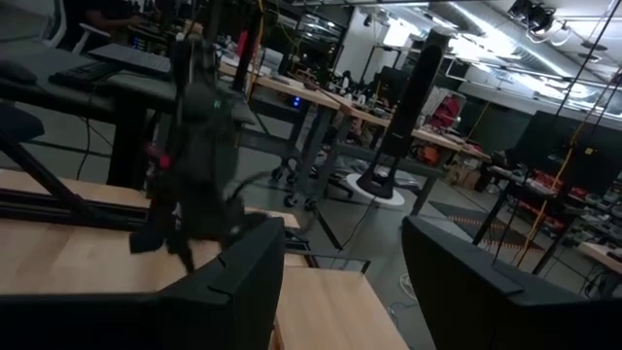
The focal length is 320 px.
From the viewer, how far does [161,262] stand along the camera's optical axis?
0.652m

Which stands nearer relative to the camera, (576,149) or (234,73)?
(234,73)

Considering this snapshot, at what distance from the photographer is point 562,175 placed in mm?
2152

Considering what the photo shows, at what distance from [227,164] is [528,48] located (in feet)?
19.470

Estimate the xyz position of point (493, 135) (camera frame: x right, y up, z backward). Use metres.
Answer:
(3.020, 0.698, -5.301)

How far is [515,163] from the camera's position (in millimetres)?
2680

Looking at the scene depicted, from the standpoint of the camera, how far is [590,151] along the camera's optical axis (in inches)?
80.71

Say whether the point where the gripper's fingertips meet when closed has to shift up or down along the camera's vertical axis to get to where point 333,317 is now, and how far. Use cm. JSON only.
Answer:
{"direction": "down", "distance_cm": 19.1}

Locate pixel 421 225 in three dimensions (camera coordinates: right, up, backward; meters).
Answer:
(0.032, -0.014, -0.095)

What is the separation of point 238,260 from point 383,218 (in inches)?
136.48

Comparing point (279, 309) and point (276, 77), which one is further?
point (276, 77)

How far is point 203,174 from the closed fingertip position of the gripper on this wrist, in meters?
0.288

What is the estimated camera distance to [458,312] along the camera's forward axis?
7.2 centimetres

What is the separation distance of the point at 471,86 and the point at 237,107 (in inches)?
212.97

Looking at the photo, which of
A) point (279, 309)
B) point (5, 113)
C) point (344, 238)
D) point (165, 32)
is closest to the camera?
point (279, 309)

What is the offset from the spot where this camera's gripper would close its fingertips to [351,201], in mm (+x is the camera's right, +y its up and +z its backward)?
(409, -258, -3454)

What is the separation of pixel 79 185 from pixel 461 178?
566.0 cm

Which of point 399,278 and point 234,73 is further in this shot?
point 399,278

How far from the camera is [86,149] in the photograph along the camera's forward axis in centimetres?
229.5

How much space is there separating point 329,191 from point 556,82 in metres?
4.259

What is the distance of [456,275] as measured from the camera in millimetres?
73

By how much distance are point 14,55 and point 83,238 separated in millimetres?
765

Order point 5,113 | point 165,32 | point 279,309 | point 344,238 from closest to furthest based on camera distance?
point 279,309
point 5,113
point 344,238
point 165,32

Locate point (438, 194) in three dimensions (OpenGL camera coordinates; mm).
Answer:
(1869, -267, -4732)

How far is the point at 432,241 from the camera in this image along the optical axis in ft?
0.277

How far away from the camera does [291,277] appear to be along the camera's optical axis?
51.8 centimetres

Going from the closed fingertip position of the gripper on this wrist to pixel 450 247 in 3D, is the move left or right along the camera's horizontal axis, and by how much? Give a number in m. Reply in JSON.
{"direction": "right", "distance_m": 0.024}
